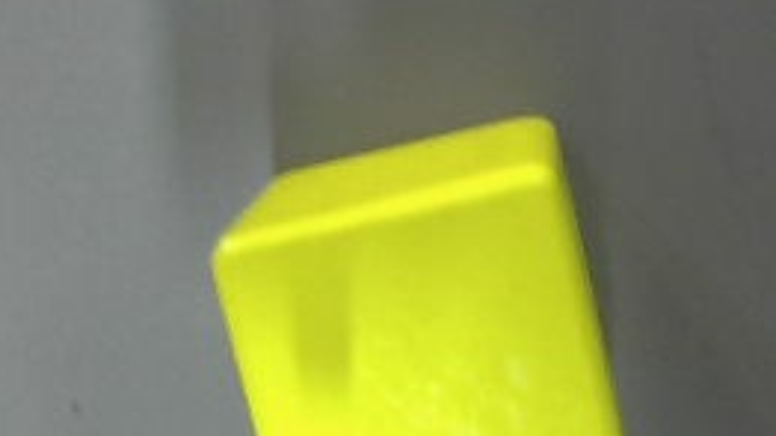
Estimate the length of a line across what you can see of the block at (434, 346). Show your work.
Physical size ≈ 4.9 cm
Endpoints: (243, 393), (597, 307)
Size in the image = sqrt((597 - 243)^2 + (393 - 307)^2) = 364 px
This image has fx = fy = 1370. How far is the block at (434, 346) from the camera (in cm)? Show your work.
Depth = focal length * physical size / size in the image = 1370 * 4.9 / 364 = 18.4 cm
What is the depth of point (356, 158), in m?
0.227
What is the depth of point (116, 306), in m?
0.234
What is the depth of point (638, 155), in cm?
23.1
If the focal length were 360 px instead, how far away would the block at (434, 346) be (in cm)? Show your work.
Depth = focal length * physical size / size in the image = 360 * 4.9 / 364 = 4.8 cm
